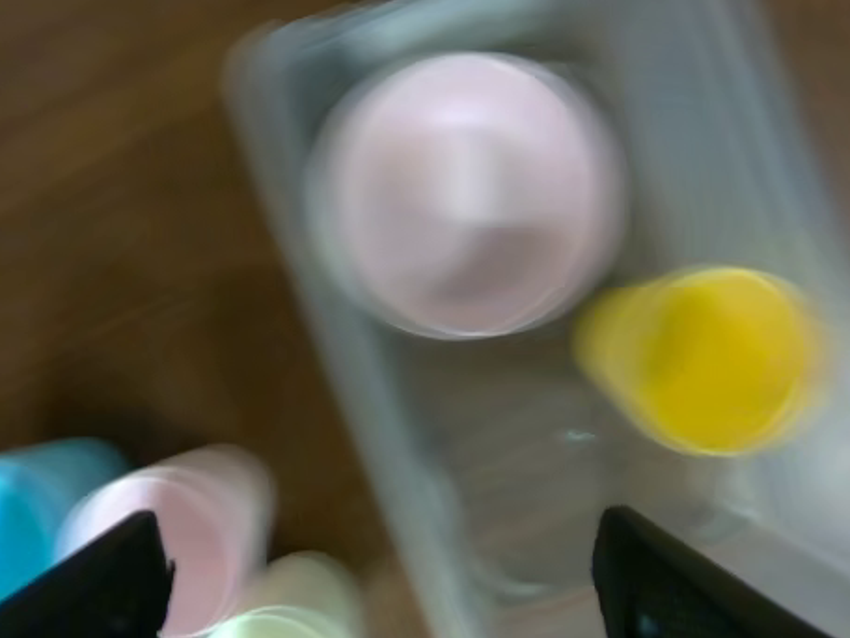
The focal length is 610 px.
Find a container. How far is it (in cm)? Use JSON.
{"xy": [504, 452], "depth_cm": 33.3}
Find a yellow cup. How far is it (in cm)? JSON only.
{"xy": [698, 346], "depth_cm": 23.1}
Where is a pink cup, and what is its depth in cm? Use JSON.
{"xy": [205, 489], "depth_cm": 27.1}
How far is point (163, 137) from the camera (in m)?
0.33
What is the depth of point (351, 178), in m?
0.26
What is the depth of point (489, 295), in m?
0.27
